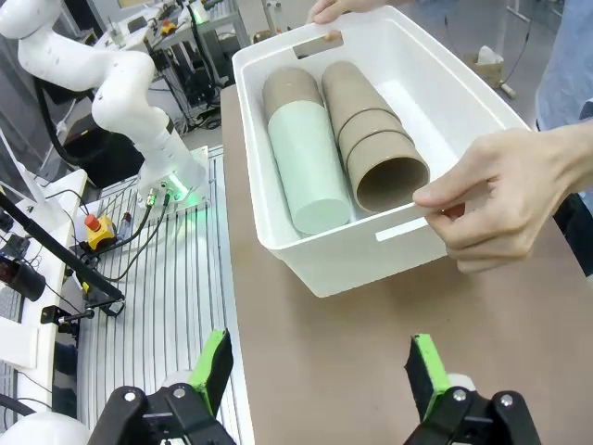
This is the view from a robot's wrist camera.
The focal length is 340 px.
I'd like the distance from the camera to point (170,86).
2.116 m
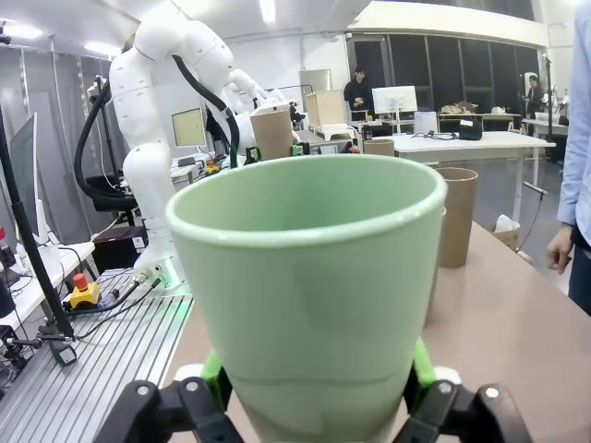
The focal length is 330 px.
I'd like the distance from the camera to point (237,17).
4.280 m
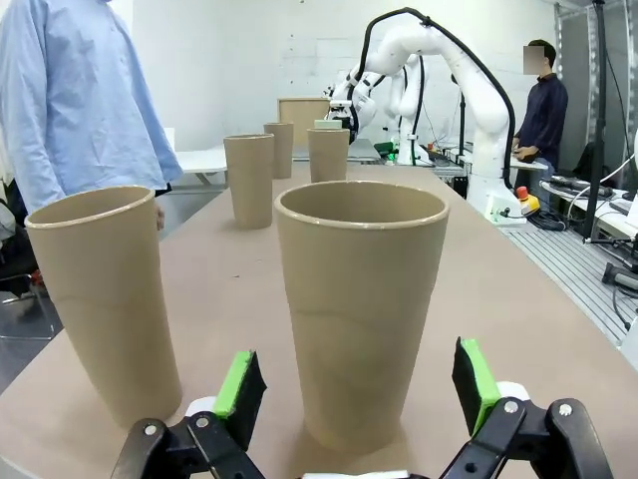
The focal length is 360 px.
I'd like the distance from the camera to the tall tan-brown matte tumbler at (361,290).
0.154 m
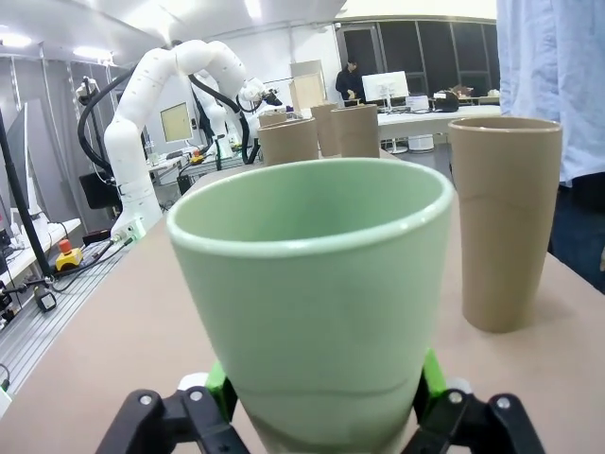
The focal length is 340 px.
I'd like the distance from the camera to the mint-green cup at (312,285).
0.061 m
